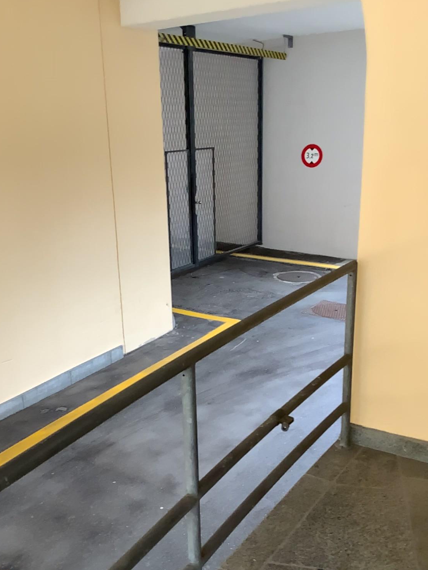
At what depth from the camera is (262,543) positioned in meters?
2.34

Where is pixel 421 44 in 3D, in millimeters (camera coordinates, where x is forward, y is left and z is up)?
(2537, -837, 972)

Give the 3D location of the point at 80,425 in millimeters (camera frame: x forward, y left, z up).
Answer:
(1332, 295, -311)

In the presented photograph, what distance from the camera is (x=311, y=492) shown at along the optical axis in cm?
267

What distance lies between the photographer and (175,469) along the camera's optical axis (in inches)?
177

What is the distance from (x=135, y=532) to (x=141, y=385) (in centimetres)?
249

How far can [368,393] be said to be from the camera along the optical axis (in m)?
3.00

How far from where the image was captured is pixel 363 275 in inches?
113

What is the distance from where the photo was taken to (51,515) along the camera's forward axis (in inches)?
155

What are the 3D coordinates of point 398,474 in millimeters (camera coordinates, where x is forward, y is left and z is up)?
(2802, -845, -872)

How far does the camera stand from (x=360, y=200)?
2791 mm

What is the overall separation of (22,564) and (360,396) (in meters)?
2.19

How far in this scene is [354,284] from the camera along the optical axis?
9.47ft

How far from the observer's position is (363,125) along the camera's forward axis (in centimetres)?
271

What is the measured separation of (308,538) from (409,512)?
467mm

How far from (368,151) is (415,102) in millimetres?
268
